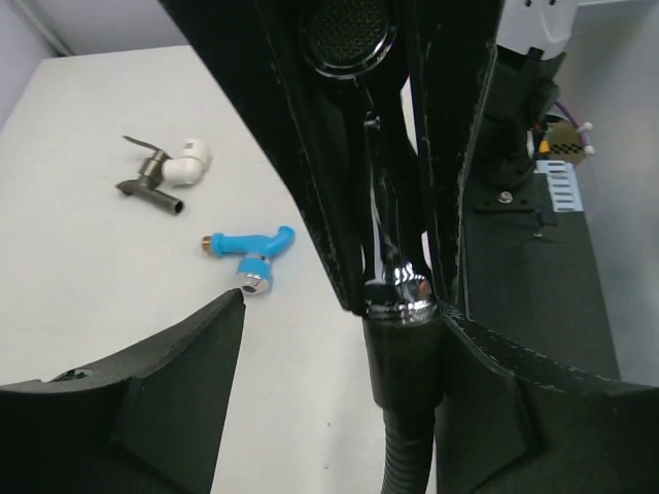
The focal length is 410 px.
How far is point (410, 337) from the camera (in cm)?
10.2
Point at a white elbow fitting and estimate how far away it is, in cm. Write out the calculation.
Location: (183, 170)
Edge pixels: (170, 182), (207, 145)
Apparent span = sqrt((207 - 170)**2 + (182 - 145)**2) = 52 px
Physical span ~ 7.2 cm
Distance = focal length * physical span / apparent span = 410 * 7.2 / 52 = 56.8 cm
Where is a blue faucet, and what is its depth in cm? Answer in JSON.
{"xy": [259, 249], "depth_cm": 46.0}
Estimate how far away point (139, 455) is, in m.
0.070
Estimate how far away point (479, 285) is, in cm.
42.3
